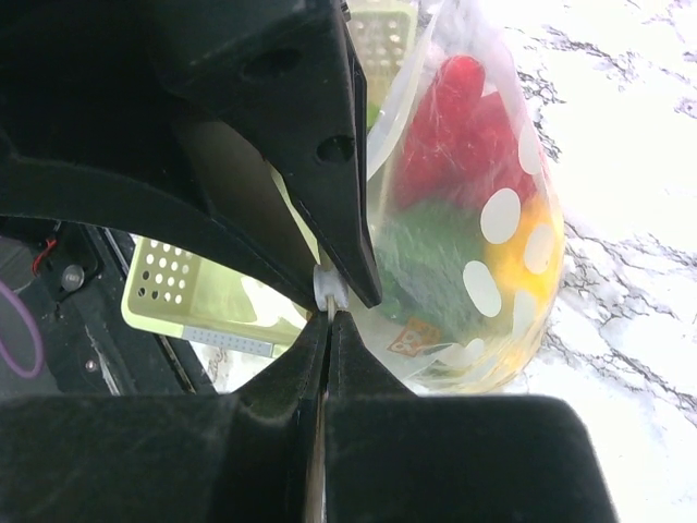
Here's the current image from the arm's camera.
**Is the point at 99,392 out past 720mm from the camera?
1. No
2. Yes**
1.

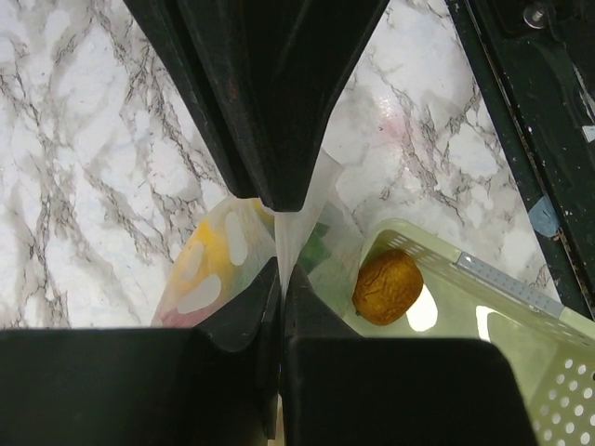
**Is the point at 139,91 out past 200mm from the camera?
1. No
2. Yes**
2.

